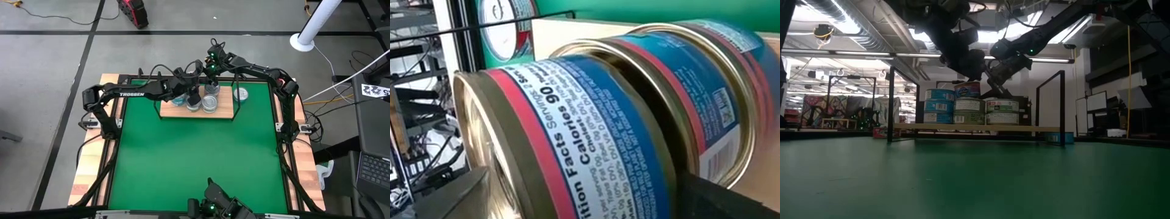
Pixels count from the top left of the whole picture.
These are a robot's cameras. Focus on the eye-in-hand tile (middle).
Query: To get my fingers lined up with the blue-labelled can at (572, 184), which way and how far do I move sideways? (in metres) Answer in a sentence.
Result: The left/right displacement of the blue-labelled can at (572, 184) relative to the tool tip is 0.005 m left.
